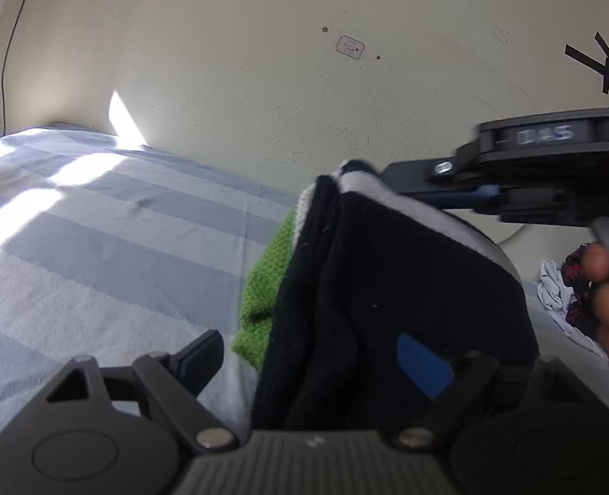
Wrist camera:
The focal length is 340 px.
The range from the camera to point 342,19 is thirty-six centimetres.
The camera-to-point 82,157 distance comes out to thirty-three centimetres.
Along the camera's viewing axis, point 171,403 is seven centimetres out.
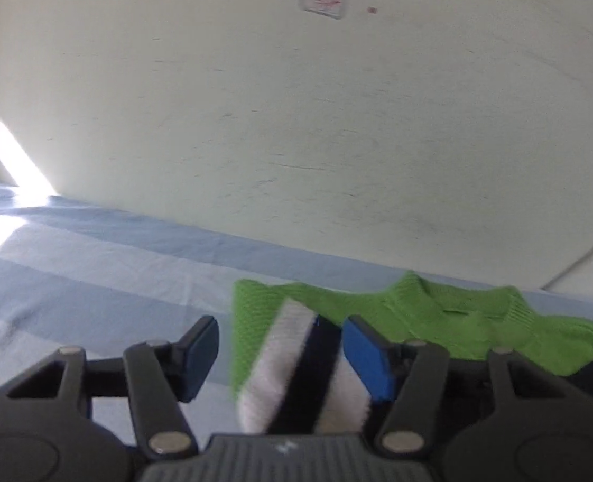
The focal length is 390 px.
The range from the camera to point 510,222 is thirty-seven centimetres.
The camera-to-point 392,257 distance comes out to thirty-eight centimetres.
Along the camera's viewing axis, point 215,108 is thirty centimetres out.
